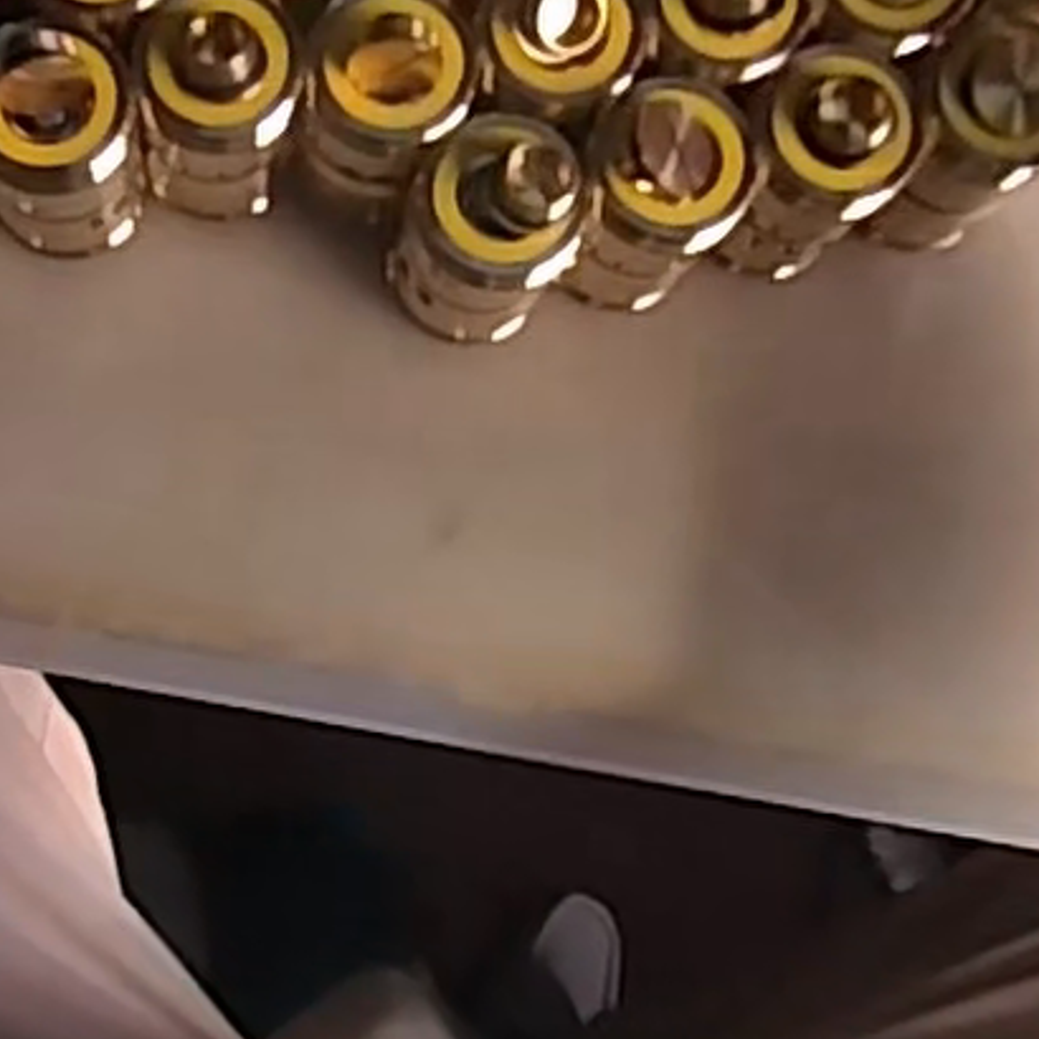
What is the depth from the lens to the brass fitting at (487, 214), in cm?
39.2
